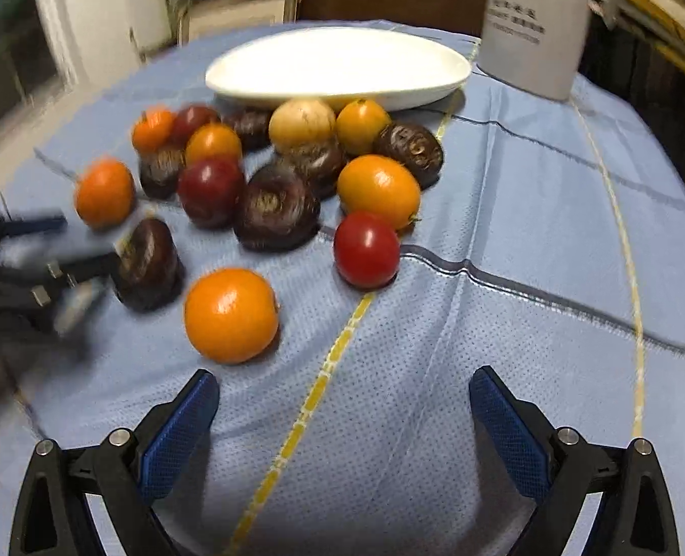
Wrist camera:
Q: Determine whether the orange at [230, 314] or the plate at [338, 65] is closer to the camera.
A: orange
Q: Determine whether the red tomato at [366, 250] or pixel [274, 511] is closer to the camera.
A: pixel [274, 511]
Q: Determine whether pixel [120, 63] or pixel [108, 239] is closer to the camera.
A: pixel [108, 239]
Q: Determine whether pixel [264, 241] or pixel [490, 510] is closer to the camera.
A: pixel [490, 510]
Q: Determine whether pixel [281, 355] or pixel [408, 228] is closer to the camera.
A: pixel [281, 355]
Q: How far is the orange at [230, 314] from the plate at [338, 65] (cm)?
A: 31.8
